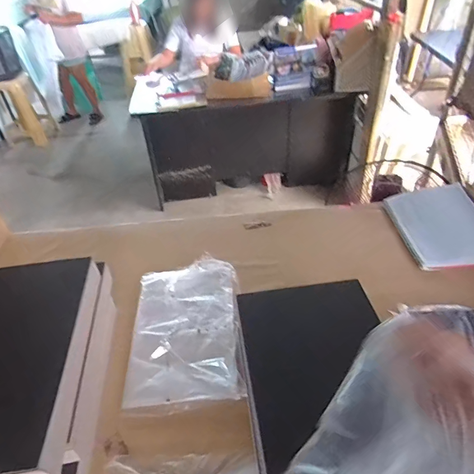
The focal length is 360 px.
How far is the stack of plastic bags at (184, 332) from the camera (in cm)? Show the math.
Endpoints: (184, 267), (184, 409)
True span ≈ 30.1 cm
Span in pixels = 409 − 267 = 142 px
Distance = focal length × true span ÷ span in pixels = 360 × 30.1 ÷ 142 = 76.3 cm
